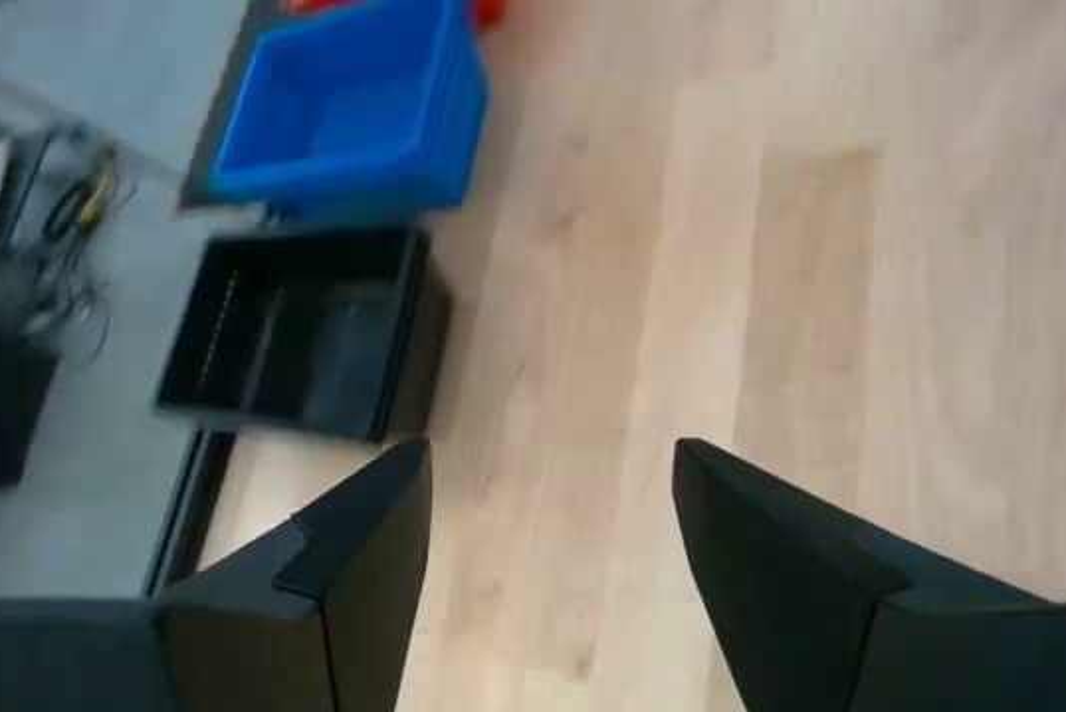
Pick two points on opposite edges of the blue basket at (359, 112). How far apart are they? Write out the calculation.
Physical span ~ 15.6 cm
Edges: (234, 111), (482, 111)
Span in the image = 482 - 234 = 248 px
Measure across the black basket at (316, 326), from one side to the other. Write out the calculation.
Physical span ~ 11.4 cm
Edges: (298, 429), (313, 235)
Span in the image = sqrt((313 - 298)**2 + (429 - 235)**2) = 195 px
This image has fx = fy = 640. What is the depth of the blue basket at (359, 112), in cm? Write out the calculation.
Depth = focal length * physical span / span in the image = 640 * 15.6 / 248 = 40.3 cm
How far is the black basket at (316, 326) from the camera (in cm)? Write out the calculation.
Depth = focal length * physical span / span in the image = 640 * 11.4 / 195 = 37.4 cm
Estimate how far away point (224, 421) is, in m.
0.325
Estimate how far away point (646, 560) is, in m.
0.274
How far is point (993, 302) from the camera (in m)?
0.244
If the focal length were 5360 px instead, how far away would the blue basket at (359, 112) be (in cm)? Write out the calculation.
Depth = focal length * physical span / span in the image = 5360 * 15.6 / 248 = 337.2 cm
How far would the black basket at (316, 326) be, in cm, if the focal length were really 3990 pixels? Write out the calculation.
Depth = focal length * physical span / span in the image = 3990 * 11.4 / 195 = 233.3 cm
